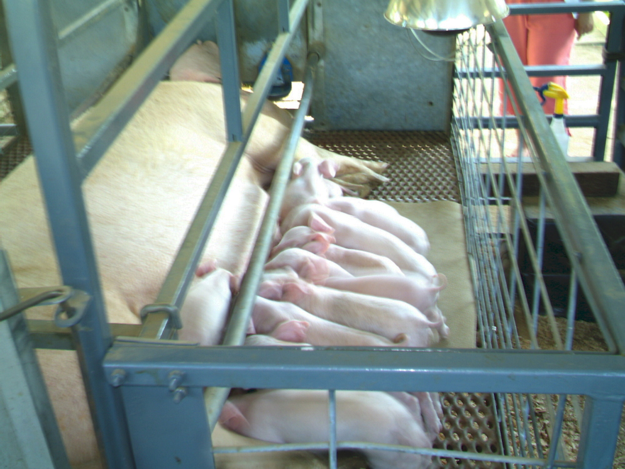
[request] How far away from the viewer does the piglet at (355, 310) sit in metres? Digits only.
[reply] 2.26
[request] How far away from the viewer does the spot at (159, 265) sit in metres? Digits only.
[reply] 2.28
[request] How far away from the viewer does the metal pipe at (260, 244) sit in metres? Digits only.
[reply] 2.32
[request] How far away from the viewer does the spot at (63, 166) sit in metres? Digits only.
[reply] 1.58
